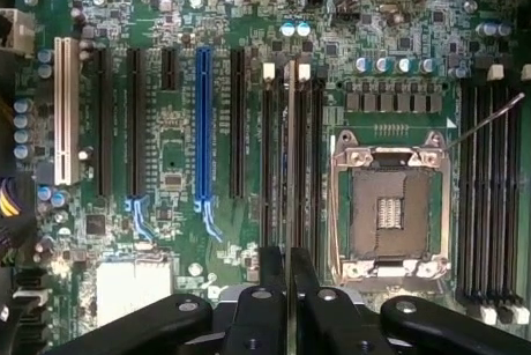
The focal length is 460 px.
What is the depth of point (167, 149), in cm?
28.1
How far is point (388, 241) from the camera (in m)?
0.283
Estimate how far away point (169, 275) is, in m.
0.276
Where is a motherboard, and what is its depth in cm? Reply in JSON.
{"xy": [202, 123], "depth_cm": 27.3}
